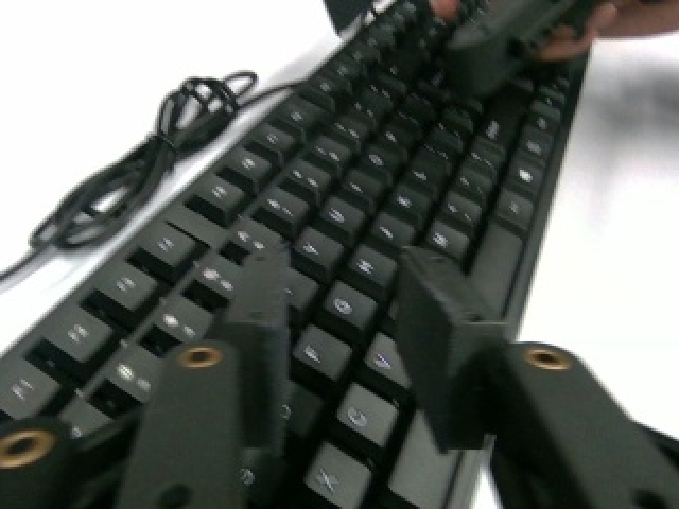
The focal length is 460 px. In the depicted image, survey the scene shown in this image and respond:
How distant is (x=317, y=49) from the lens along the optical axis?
0.28 metres

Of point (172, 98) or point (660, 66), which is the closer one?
point (172, 98)

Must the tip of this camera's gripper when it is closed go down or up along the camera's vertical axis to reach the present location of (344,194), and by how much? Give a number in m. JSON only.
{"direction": "up", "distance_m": 0.030}

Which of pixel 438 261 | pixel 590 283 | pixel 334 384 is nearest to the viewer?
pixel 438 261

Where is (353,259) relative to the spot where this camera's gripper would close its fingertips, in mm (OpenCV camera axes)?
(3, -5, 46)

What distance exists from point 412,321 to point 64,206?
0.14 meters

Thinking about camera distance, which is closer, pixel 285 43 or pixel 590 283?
pixel 590 283

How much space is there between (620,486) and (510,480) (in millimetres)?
22

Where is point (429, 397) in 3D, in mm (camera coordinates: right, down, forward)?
(16, 26, 86)

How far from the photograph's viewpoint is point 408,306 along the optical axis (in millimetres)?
96

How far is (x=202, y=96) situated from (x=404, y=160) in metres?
0.10

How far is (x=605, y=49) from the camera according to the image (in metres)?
0.36

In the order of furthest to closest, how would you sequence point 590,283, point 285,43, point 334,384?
point 285,43 > point 590,283 > point 334,384

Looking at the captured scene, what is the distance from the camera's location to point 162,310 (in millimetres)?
133

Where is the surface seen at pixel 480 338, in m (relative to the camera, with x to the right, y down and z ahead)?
(0.022, 0.013, 0.076)

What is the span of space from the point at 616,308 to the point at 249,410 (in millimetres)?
178

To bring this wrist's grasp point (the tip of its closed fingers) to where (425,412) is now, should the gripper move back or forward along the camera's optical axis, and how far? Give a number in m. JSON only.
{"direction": "back", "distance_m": 0.024}

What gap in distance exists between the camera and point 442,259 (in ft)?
0.33

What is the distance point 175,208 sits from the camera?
158 millimetres

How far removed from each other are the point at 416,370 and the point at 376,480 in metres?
0.05

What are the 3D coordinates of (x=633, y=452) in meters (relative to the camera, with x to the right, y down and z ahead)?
(0.033, 0.022, 0.054)

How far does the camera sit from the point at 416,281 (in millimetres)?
92

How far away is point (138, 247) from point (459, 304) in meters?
0.10

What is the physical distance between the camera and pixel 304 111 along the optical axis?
0.663ft

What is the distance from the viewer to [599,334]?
0.614 feet

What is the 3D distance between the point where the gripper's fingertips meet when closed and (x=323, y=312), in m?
0.03

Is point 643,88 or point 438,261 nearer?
point 438,261
